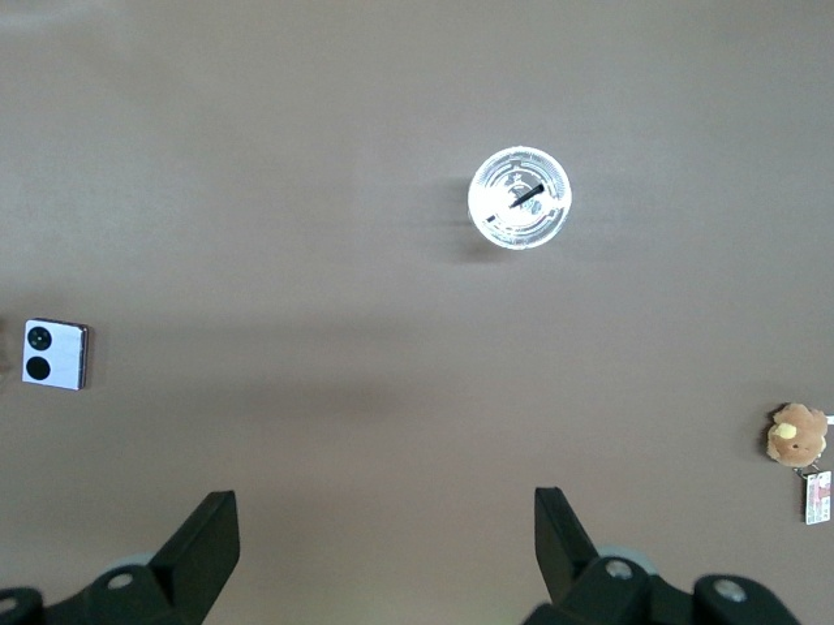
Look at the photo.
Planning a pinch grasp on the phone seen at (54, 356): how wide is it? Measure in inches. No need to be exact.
approx. 3 inches
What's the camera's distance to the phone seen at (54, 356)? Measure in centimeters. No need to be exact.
approx. 65 centimeters
